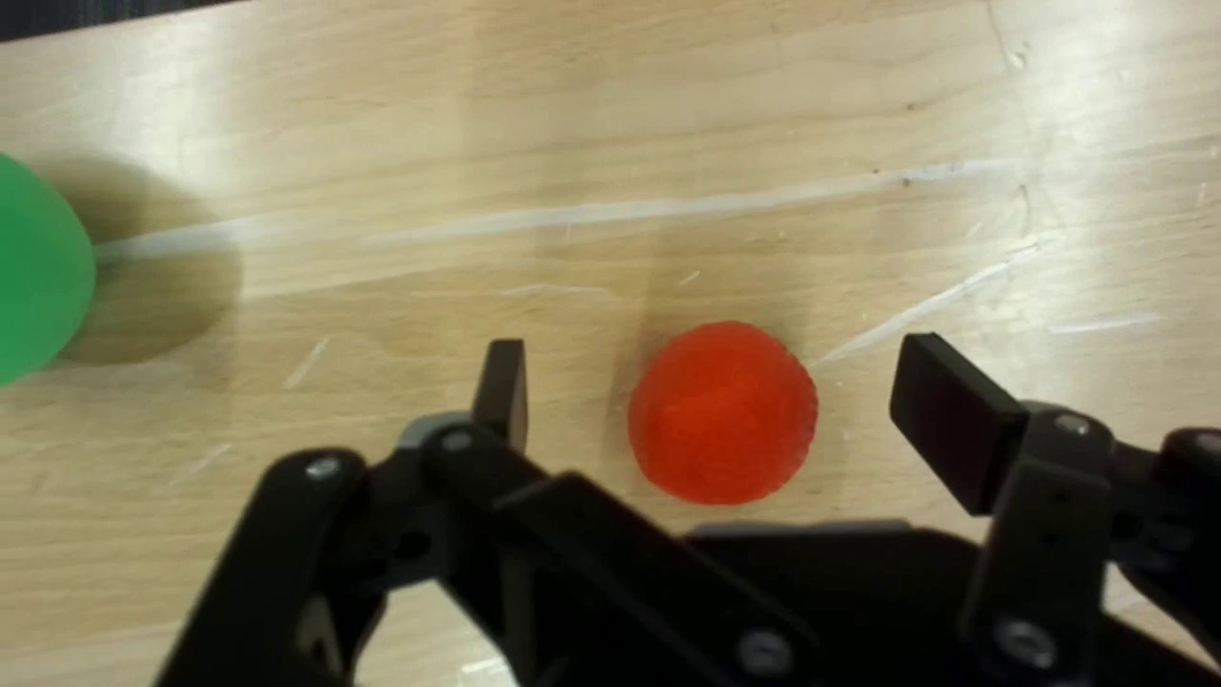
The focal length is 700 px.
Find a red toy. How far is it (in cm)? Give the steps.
Position in the image: (721, 412)
Edges: (678, 498), (769, 334)
Span in the image = sqrt((769 - 678)^2 + (498 - 334)^2) = 188 px
Physical span ≈ 4.3 cm
Distance = focal length * physical span / span in the image = 700 * 4.3 / 188 = 16.0 cm
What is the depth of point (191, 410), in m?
0.194
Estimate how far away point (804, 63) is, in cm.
18.0
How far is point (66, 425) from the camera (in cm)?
19.5
